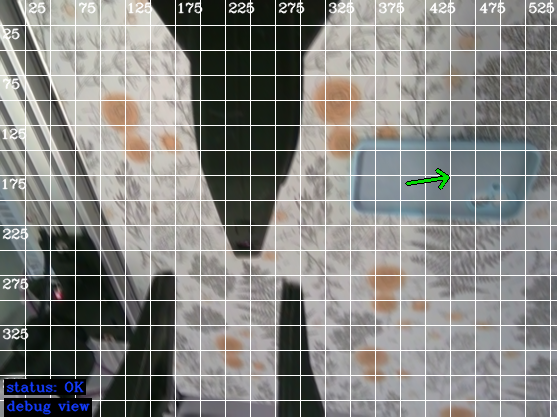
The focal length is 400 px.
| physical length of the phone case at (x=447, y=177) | 155 mm |
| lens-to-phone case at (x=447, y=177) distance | 358 mm |
